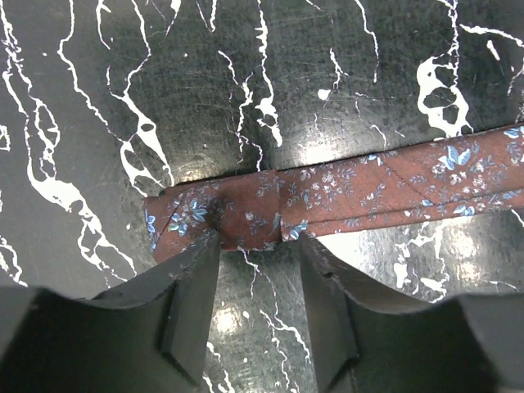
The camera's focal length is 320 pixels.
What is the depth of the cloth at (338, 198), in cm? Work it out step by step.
Actual size ≈ 3.8 cm
Opposite edges: (332, 162), (345, 232)
Size in the image = √((345 − 332)² + (232 − 162)²) = 71 px
Distance = focal length × actual size / size in the image = 320 × 3.8 / 71 = 17.1 cm
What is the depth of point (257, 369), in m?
0.20
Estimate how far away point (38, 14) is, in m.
0.17
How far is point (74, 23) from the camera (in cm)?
16.7
